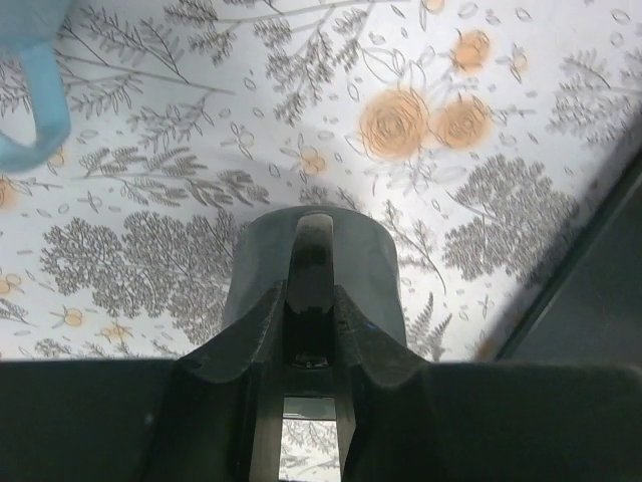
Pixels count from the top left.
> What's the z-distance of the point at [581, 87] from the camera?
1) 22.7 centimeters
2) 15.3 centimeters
1
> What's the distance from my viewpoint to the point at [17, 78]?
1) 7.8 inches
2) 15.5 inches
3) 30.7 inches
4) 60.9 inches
1
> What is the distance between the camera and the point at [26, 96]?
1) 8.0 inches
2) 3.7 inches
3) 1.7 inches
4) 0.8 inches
1
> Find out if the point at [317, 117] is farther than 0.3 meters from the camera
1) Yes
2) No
2
